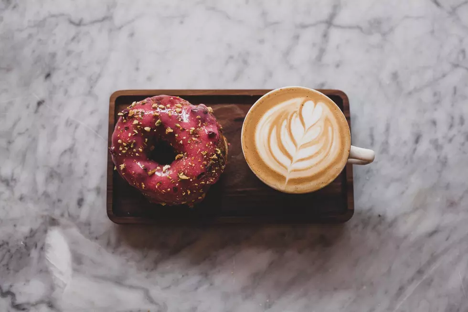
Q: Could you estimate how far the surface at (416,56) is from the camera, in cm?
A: Its depth is about 64.5 cm.
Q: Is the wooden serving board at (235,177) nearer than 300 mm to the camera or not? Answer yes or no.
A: no
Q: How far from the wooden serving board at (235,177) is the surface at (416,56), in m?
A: roughly 0.221 m
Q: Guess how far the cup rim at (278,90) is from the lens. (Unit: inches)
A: Roughly 22.0 in from the viewpoint.
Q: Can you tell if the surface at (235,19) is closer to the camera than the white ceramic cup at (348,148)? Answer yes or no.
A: no
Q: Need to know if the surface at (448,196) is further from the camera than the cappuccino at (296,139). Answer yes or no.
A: yes
